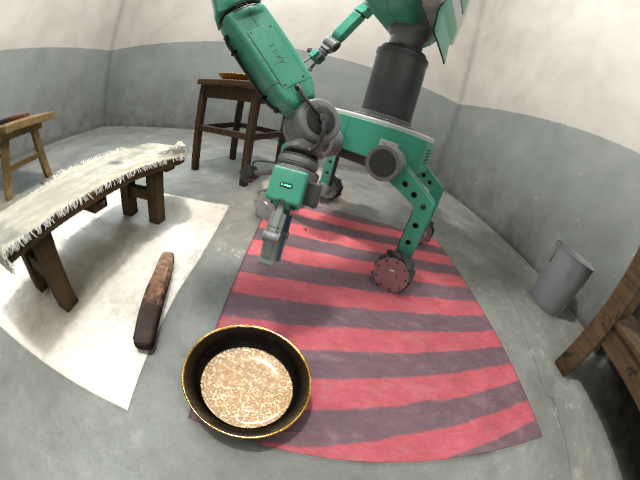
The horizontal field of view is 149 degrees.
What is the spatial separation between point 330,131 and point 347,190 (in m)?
0.97

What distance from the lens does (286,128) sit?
0.36 metres

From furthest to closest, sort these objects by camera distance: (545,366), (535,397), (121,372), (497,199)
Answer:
(497,199) → (545,366) → (535,397) → (121,372)

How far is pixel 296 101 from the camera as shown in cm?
31.2

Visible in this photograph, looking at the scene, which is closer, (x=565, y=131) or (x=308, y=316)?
(x=308, y=316)

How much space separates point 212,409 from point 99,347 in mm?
239

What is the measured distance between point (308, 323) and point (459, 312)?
0.44 m

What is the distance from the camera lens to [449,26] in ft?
1.51

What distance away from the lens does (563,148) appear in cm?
87.0

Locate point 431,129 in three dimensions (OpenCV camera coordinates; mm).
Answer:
(1123, -1113, 2125)

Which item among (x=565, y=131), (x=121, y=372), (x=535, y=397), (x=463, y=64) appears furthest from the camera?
(x=463, y=64)

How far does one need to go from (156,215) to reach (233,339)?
18.60 inches

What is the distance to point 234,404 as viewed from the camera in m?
0.29

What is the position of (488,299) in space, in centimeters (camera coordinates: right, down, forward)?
(58.8, 20.7, 69.9)

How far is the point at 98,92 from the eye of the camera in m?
1.51

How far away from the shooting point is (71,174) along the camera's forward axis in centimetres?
35.7

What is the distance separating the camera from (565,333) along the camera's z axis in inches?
23.45

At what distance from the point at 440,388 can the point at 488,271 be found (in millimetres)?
718

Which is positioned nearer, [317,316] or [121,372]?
[121,372]

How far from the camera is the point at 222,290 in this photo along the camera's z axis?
49.5cm

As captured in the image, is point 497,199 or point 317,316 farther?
point 497,199

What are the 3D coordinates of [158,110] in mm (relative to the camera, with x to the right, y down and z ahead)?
(-1629, -1306, 1860)

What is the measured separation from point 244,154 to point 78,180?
67.3 cm
